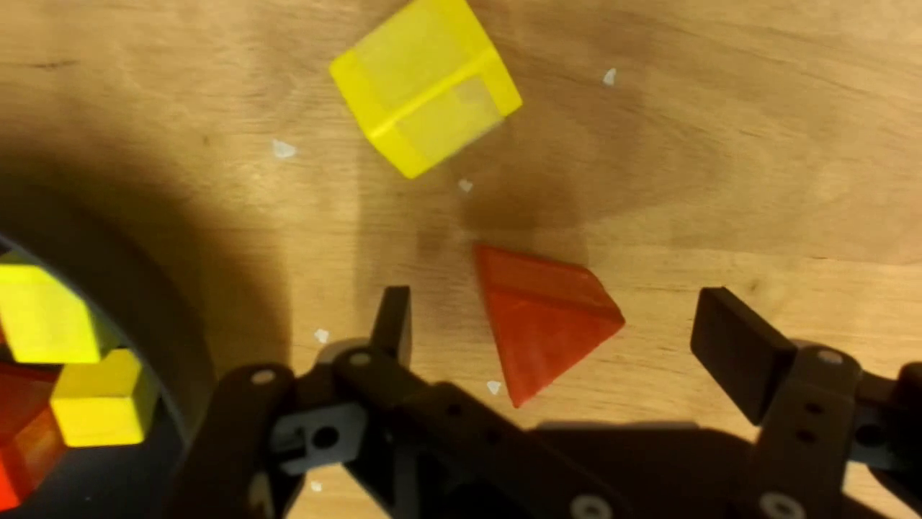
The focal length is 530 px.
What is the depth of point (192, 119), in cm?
17.5
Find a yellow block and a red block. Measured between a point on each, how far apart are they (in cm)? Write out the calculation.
Yellow block: at (423, 81), depth ≈ 14.2 cm
Red block: at (552, 308), depth ≈ 15.9 cm
Difference across the image ≈ 7.3 cm
Depth difference = 15.9 - 14.2 = 1.7 cm
Straight-line distance = √(difference across the image² + depth difference²) = √(7.3² + 1.7²) = 7.5 cm
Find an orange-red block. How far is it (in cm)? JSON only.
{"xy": [33, 447], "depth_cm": 17.8}
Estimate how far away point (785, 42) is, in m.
0.173
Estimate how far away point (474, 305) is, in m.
0.206
